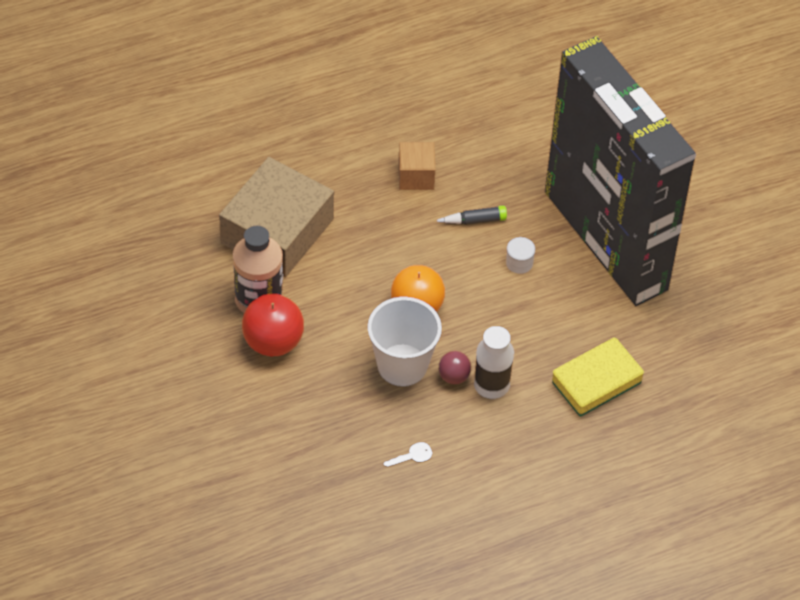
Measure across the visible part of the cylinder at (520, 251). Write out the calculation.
Real size ≈ 4.3 cm
Edges: (518, 273), (522, 238)
Apparent size = √((522 − 518)² + (273 − 238)²) = 35 px
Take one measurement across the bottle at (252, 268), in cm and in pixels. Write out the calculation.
Real size ≈ 5.6 cm
Edges: (234, 269), (281, 268)
Apparent size = √((281 − 234)² + (269 − 268)²) = 47 px
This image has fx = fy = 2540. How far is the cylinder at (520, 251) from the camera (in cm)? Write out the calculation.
Distance from the camera = focal length × real size ÷ apparent size = 2540 × 4.3 ÷ 35 = 312.1 cm
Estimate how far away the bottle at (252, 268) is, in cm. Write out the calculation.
Distance from the camera = focal length × real size ÷ apparent size = 2540 × 5.6 ÷ 47 = 302.6 cm
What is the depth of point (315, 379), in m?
3.021
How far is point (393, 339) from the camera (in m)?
3.039
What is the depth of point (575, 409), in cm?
300.1
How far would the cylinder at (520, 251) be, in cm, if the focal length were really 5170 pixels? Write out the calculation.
Distance from the camera = focal length × real size ÷ apparent size = 5170 × 4.3 ÷ 35 = 635.2 cm
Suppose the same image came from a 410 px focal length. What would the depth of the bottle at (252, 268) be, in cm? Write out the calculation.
Distance from the camera = focal length × real size ÷ apparent size = 410 × 5.6 ÷ 47 = 48.9 cm
